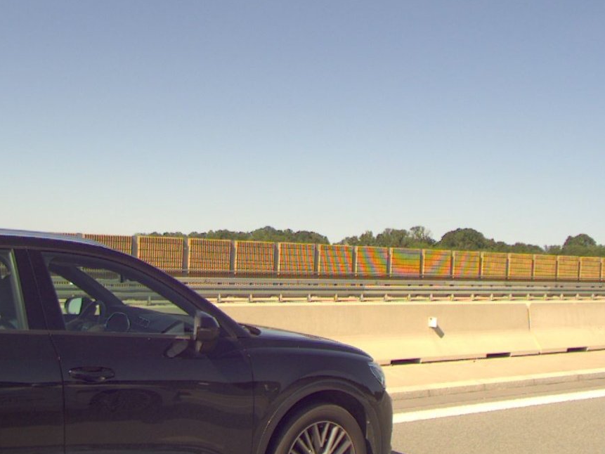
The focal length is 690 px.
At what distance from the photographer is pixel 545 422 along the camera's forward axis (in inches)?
277

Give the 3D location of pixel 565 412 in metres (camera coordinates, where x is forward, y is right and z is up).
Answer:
(7.55, 2.68, -1.86)

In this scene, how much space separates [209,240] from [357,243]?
7.26m

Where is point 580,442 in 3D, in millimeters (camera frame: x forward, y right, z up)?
(6320, 2369, -1810)

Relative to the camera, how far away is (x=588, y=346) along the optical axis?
488 inches

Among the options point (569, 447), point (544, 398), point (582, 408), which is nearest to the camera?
point (569, 447)

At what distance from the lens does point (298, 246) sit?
27702mm

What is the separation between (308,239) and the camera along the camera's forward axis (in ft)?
91.7

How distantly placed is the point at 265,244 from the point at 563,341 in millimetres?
15507

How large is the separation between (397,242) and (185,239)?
10.5 meters

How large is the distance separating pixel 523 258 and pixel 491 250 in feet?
8.25

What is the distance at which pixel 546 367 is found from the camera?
1020cm

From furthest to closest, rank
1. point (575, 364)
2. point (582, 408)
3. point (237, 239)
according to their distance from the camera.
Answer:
point (237, 239), point (575, 364), point (582, 408)

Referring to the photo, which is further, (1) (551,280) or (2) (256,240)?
(1) (551,280)

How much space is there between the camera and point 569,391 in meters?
8.84

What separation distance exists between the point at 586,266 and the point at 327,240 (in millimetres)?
18377

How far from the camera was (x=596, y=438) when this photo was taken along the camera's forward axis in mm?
6434

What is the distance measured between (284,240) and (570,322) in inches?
611

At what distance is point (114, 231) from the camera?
22636 millimetres

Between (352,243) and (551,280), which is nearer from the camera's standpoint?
(352,243)

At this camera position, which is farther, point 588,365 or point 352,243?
point 352,243

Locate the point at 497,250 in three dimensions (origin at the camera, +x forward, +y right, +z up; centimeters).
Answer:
(3535, 925, -117)

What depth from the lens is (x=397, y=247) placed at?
31040 mm
